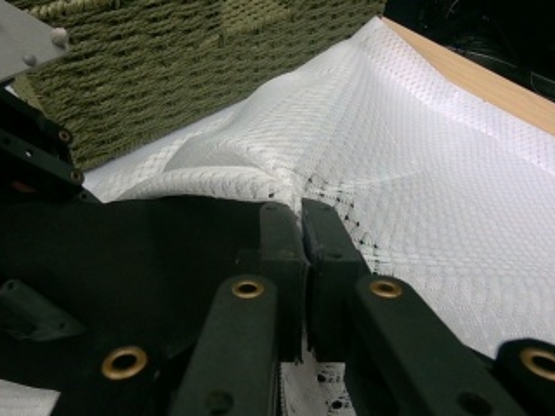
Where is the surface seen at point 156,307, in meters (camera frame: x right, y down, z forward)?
(-0.049, 0.040, 0.151)

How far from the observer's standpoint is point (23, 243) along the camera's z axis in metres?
0.158

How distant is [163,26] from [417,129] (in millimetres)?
234

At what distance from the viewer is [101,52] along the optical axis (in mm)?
248

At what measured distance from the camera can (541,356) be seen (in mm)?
60

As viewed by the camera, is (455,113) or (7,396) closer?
(7,396)

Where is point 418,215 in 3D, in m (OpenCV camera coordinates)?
(0.104, 0.006, 0.283)

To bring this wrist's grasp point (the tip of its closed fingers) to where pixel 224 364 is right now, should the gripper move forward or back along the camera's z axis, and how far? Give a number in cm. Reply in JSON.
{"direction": "back", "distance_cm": 5.9}

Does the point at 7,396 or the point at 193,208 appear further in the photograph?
the point at 7,396

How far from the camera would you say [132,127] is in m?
0.301

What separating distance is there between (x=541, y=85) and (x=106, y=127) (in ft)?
6.695

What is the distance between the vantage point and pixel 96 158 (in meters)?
0.294

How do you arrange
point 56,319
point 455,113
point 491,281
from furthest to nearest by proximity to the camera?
point 455,113, point 491,281, point 56,319

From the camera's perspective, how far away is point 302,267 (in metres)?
0.080

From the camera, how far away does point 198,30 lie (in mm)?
290

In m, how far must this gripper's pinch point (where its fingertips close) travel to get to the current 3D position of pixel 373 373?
0.052

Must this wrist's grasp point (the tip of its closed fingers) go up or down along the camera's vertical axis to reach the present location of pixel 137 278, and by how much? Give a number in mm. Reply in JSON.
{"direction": "down", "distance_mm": 24}

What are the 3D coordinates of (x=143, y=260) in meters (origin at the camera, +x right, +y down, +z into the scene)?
(-0.058, 0.023, 0.161)

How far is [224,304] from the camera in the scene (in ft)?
0.220

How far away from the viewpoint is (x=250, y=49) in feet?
1.112

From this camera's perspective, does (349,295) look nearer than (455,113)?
Yes

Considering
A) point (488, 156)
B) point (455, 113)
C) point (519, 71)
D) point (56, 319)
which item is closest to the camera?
point (56, 319)

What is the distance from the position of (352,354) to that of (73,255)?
133 millimetres

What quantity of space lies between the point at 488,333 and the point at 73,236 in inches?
9.22

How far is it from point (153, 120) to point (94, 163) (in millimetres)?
59

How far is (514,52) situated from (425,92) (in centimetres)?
183.8

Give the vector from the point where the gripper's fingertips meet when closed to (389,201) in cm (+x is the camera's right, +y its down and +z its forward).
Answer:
(7.9, -1.1, 17.0)
